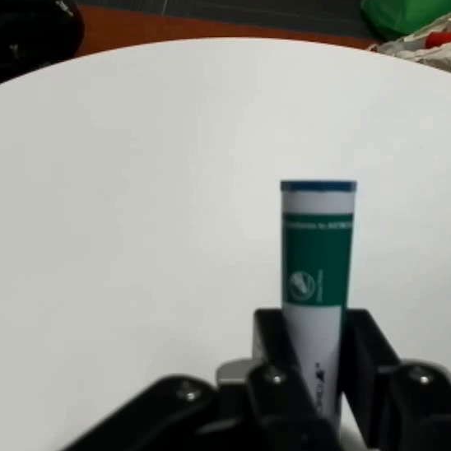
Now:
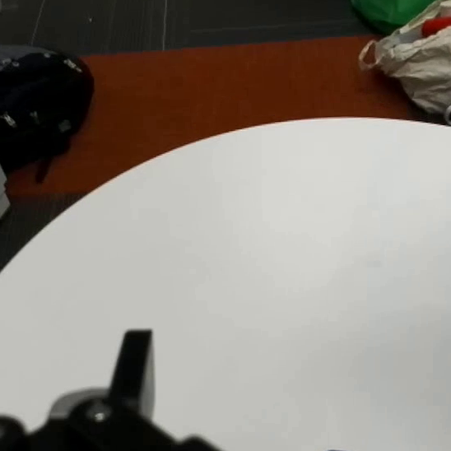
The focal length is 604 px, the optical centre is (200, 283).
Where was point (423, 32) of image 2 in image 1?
[427, 43]
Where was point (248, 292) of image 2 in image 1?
[203, 200]
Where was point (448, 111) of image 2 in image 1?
hidden
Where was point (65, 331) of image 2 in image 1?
out of view
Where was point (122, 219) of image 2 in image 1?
[72, 102]
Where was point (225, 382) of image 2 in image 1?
[157, 290]
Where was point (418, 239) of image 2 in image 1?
[406, 179]
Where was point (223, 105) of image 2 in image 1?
hidden
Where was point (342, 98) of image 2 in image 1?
hidden
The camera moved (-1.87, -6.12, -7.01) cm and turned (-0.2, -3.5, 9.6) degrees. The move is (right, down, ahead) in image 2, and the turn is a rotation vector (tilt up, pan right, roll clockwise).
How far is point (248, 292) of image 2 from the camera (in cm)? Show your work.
Match in image 1: (203, 200)
Lens distortion: small
Corrected for the turn = (203, 200) rotated by (0.2, 3.5, -9.6) degrees = (226, 195)
Parallax in y = 195 − 292 = -97 px
Pixels from centre = 195 − 283 = -88 px
Depth = (focal length × move down − pixels from centre × move ahead) ÷ parallax = (604 × (-6.12) − (-88) × (-7.01)) ÷ (-97) = (-3696.48 − 616.88) ÷ (-97) = -4313.36 ÷ (-97) = 44.5 cm
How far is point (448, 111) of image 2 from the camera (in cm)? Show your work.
Match in image 1: hidden, so can't triangulate
Depth ≈ 157.5 cm
